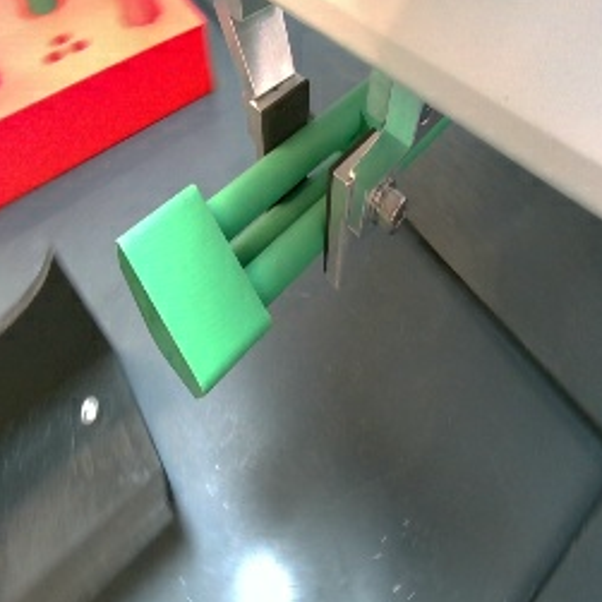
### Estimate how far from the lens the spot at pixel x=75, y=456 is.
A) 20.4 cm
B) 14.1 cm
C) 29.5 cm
A

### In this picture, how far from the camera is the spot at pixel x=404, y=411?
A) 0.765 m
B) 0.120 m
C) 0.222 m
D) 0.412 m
C

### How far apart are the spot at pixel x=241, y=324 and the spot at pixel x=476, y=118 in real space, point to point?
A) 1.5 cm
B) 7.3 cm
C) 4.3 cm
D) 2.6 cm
B

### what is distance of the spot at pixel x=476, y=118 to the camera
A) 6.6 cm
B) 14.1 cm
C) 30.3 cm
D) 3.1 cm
A

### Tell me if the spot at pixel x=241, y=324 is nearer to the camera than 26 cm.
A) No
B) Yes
B

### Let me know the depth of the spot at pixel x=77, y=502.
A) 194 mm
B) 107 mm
A

